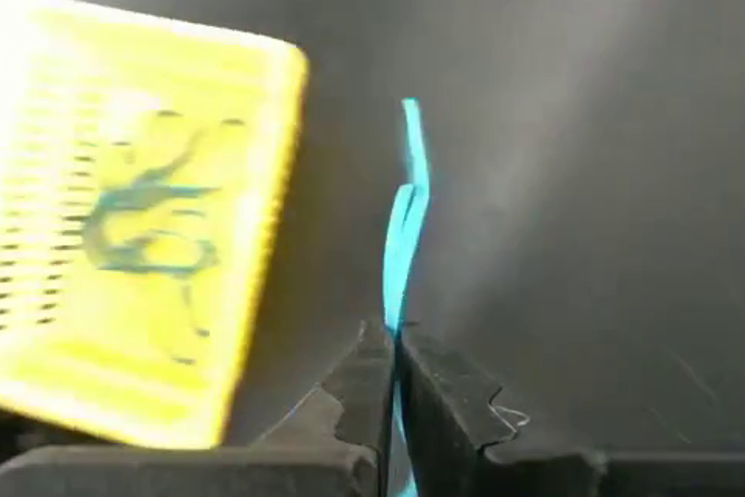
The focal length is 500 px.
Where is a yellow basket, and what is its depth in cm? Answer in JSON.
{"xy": [127, 133], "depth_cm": 23.6}
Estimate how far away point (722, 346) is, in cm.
22.2
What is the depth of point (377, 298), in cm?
24.0
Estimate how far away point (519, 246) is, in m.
0.228
